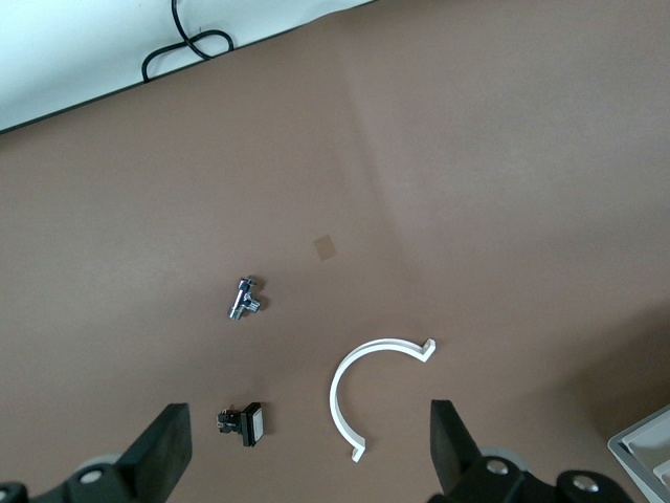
Guess how far the spot at pixel (364, 323) is from the lens. In mm, please. No need to be exact. Say it as you would aloud.
Answer:
five hundred fifty-three millimetres
How far is the spot at pixel (264, 261) from me, looking through this camera? In mm, please. No need to be exact. Say it as you would aloud.
Answer:
five hundred fifty-six millimetres
What's the distance to the spot at pixel (313, 264) from the camera position? In mm, please. No need to be exact. Say it as you would aloud.
Answer:
five hundred fifty-one millimetres
Distance of the spot at pixel (162, 292) from the lens? In mm, please. No need to be exact. Say it as you would aloud.
Answer:
five hundred seventy-three millimetres
Not the pixel distance, the real one: how far is the spot at pixel (171, 275) from the spot at pixel (162, 292)? In mm, please. No need to be exact. Say it as you would aloud.
Answer:
twenty-nine millimetres
How far away from the viewer does the spot at pixel (171, 275) sit? In mm, please. No need to be exact. Say it as you would aloud.
Answer:
five hundred sixty-nine millimetres
